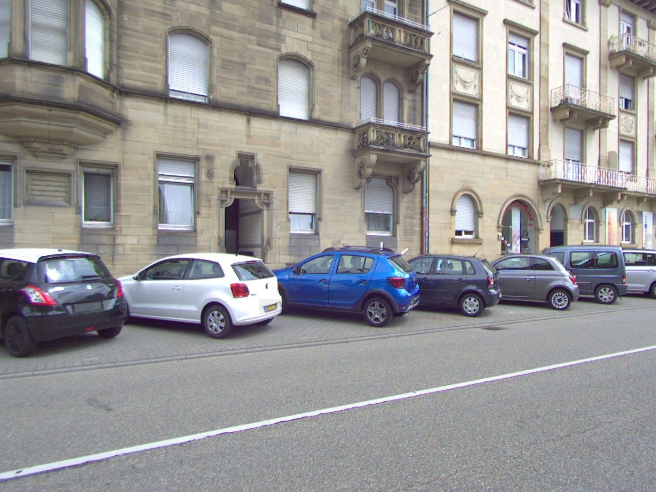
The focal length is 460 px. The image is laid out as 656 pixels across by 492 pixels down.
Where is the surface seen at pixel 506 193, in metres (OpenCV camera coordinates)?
(8.16, -2.31, 21.00)

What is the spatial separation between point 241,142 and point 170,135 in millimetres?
2169

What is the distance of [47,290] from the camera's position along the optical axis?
22.3ft

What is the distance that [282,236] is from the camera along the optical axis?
15388 millimetres

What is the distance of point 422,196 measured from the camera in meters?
18.4

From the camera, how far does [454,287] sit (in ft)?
38.4

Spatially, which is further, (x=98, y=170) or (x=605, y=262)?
(x=605, y=262)

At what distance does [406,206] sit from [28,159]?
12.4 meters

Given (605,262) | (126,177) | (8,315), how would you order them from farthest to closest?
1. (605,262)
2. (126,177)
3. (8,315)

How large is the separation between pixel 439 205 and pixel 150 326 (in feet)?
43.2

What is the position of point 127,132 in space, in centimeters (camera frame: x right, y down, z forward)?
(-559, -305, 1296)

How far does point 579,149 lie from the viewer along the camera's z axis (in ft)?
79.4

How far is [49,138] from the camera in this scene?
464 inches

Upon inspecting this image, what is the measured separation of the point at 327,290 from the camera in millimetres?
10376

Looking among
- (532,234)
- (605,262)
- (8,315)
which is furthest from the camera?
(532,234)

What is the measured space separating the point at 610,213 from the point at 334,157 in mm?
17868

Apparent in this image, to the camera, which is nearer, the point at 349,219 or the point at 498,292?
the point at 498,292

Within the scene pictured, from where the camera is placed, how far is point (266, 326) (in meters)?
9.20

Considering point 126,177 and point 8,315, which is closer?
point 8,315

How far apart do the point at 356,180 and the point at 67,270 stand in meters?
10.8

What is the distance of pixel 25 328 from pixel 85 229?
633cm

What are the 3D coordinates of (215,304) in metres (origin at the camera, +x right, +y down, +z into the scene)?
(-2.02, 1.01, 8.31)

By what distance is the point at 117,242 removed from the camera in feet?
42.0
